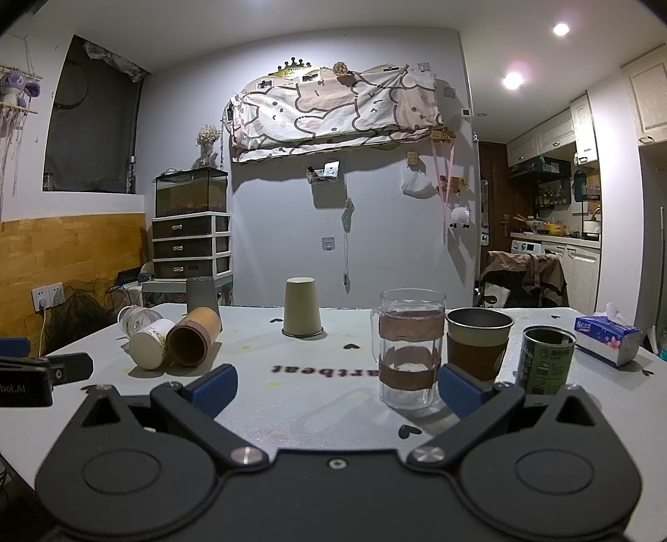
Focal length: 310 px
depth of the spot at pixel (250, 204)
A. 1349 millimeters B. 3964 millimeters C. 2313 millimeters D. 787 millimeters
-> A
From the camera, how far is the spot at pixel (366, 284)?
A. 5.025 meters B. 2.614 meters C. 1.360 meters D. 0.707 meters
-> C
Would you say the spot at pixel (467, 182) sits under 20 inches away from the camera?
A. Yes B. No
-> B
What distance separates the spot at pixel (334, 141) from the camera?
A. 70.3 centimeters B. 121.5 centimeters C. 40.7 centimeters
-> B
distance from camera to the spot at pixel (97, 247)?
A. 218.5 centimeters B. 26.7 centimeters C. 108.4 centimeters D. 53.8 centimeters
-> C
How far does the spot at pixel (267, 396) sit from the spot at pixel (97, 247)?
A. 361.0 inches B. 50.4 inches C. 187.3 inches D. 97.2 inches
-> B
